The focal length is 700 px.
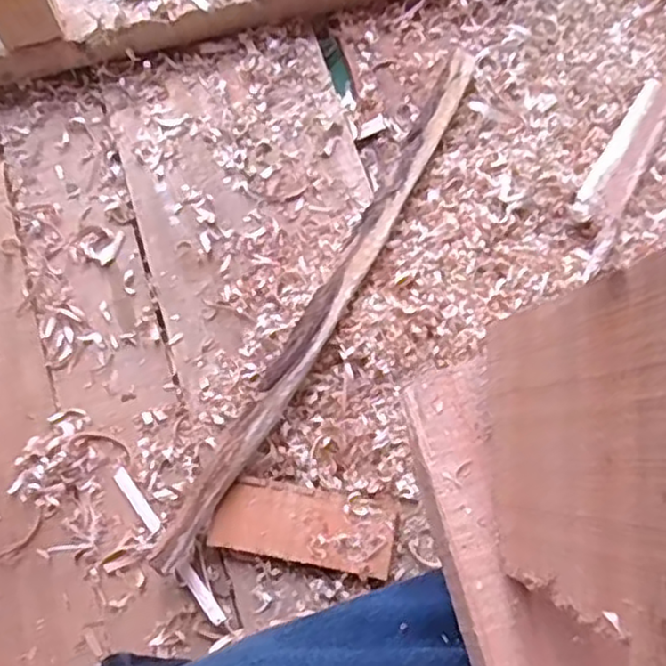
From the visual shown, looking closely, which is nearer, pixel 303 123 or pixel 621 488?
pixel 621 488

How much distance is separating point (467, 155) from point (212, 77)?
0.208 m

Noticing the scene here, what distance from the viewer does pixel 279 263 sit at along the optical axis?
0.509 meters

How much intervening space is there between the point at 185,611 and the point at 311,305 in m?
0.216

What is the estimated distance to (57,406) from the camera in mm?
476

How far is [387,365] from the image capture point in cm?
48.4

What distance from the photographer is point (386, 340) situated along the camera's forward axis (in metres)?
0.485

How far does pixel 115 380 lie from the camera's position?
1.592ft

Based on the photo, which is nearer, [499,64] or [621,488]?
[621,488]

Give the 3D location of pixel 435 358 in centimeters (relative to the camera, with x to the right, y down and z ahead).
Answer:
(7.2, 1.8, 48.8)

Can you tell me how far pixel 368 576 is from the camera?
17.40 inches

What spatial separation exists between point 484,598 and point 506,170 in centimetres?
34.9

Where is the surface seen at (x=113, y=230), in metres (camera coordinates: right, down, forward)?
(-0.161, -0.076, 0.512)

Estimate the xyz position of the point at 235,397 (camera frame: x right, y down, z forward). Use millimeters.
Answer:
(-67, 45, 481)

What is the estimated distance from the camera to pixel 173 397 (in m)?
0.483

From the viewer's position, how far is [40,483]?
458 millimetres

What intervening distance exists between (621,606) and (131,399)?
0.363 m

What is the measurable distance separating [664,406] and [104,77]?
0.495 m

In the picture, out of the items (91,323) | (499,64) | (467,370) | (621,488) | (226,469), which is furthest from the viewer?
(499,64)

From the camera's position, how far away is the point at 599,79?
54.6cm

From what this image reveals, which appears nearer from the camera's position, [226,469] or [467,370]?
[467,370]

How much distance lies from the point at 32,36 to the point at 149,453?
307 mm

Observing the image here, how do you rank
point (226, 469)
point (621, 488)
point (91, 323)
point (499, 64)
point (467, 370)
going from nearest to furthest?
point (621, 488)
point (467, 370)
point (226, 469)
point (91, 323)
point (499, 64)
